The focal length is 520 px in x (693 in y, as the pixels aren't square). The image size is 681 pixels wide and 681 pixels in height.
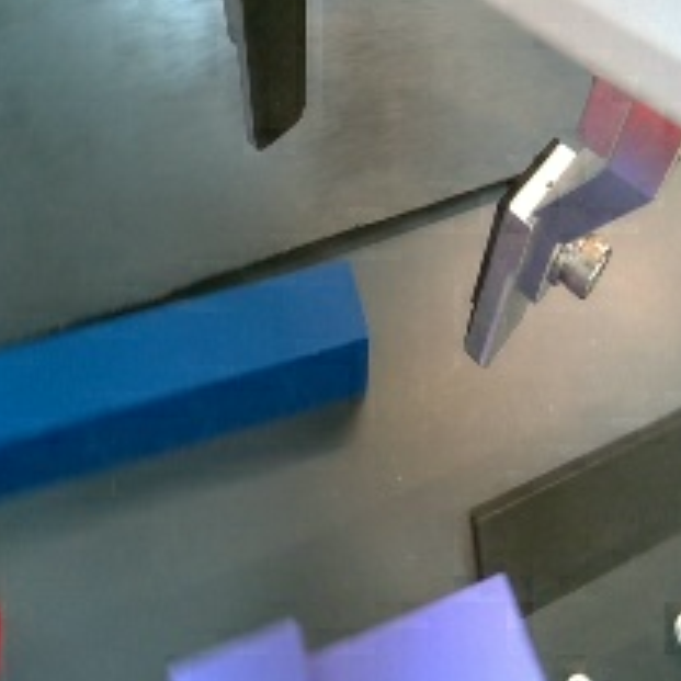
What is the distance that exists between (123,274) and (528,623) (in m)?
0.235

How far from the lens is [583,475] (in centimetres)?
20.7

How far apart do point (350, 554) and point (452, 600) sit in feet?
0.264

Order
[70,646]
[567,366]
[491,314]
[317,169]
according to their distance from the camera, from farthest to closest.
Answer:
[317,169], [567,366], [70,646], [491,314]

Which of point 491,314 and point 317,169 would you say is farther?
point 317,169

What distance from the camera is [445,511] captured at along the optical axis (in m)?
0.239

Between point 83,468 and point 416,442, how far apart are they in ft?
0.522

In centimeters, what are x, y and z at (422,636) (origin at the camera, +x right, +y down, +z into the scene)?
(2.4, 6.5, 15.2)

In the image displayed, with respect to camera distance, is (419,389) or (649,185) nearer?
(649,185)

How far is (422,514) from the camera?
0.238m

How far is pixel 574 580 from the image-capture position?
0.216 m

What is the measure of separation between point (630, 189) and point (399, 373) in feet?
0.590

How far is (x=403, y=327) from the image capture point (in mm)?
284

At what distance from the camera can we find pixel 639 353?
0.276 meters

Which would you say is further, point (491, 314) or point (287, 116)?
point (287, 116)

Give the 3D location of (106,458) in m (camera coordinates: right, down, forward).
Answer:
(-0.110, 0.042, 0.243)

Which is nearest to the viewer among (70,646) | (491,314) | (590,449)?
(491,314)

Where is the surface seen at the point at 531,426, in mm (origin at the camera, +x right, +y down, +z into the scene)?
(95, 32, 258)

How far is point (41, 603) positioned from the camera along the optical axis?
222 mm

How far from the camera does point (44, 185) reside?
26.5 cm

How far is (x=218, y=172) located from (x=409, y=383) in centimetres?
13.5

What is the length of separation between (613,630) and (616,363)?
0.107 meters

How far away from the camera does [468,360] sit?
0.275 metres
